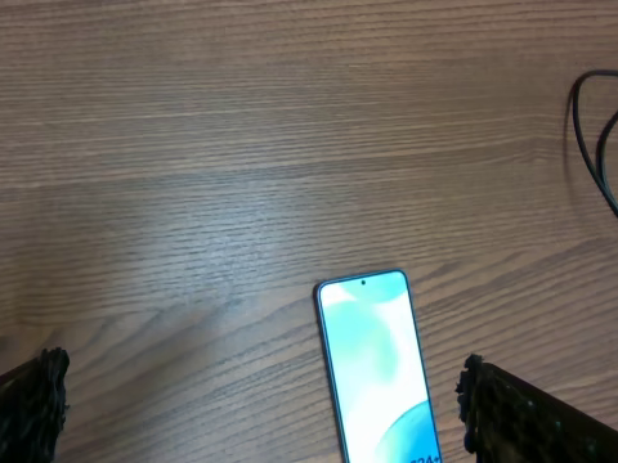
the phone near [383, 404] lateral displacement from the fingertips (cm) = 8.5 to the right
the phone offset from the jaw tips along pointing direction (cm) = 14.9
